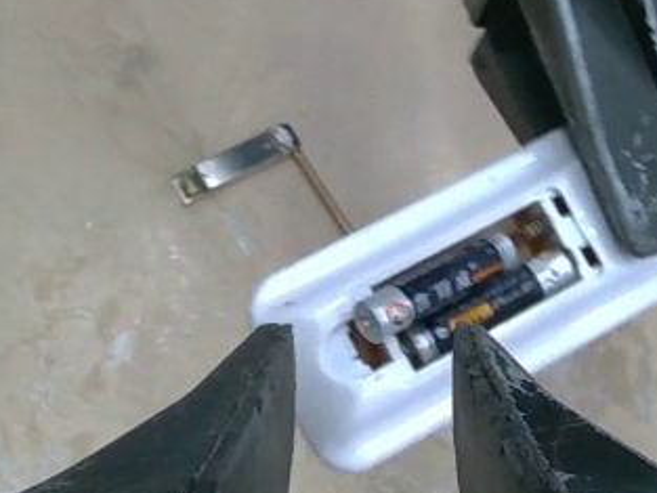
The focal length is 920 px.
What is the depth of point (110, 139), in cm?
39.7
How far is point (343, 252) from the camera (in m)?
0.204
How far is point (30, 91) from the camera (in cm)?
39.3
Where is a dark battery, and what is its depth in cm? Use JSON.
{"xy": [544, 275], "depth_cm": 20.9}
